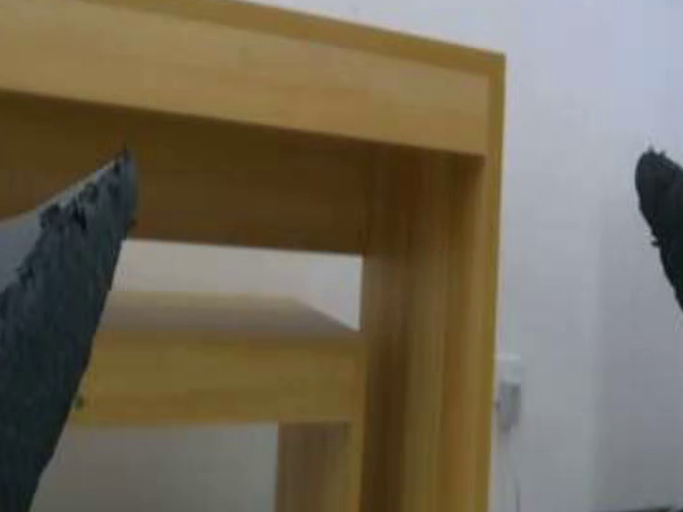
Query: What's the depth to point x=519, y=315 in m?
Result: 1.50
Query: Which one's further back, point x=622, y=348 or point x=281, y=201?
Result: point x=622, y=348
Query: in the picture how much farther away point x=248, y=272 is than point x=406, y=455
Give it in m.
Result: 0.43
Query: What's the distance from my viewpoint to point x=590, y=425 in m?
Result: 1.58
Query: what is distance of point x=572, y=283 to the camera
Give it in m.
Result: 1.54
Query: Please estimate how far point x=406, y=455 lies from point x=590, y=425. Give it in m.
Result: 0.93
